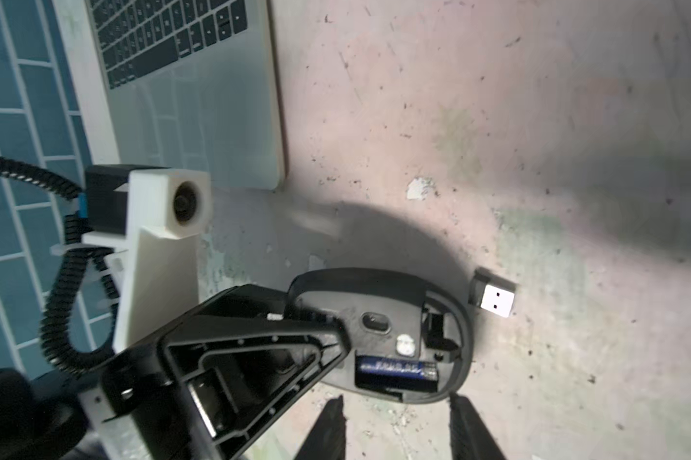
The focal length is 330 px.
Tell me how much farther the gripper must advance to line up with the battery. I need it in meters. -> about 0.053 metres
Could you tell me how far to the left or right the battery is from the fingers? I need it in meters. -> 0.002 metres right
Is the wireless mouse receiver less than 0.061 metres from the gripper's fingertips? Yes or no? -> no
